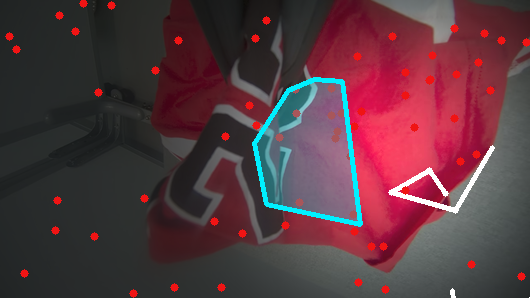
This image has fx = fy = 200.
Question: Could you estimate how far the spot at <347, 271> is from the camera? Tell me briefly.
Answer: Close to 239 mm.

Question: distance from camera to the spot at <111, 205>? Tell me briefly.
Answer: The camera is 514 mm from the spot at <111, 205>.

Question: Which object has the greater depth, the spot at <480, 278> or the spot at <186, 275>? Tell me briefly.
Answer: It's the spot at <186, 275>.

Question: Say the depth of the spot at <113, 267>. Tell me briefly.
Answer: Looks like 419 mm.

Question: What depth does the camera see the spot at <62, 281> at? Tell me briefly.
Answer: 361 mm or so.

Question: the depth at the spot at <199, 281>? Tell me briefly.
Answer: It's roughly 458 mm from the lens.

